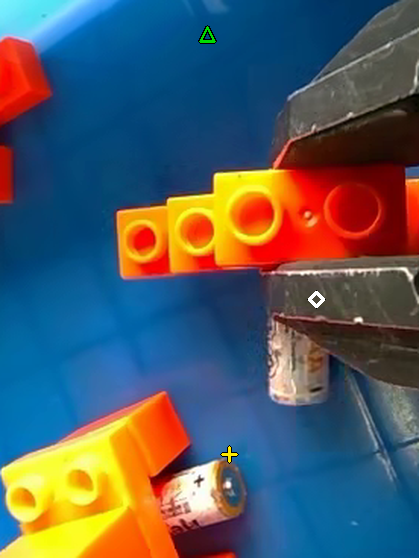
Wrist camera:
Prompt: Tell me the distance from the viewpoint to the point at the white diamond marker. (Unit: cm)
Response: 8.4

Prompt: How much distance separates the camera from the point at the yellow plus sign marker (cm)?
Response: 15.1

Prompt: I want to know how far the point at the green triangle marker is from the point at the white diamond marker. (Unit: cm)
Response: 8.0

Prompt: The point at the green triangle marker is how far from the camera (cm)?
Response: 13.6

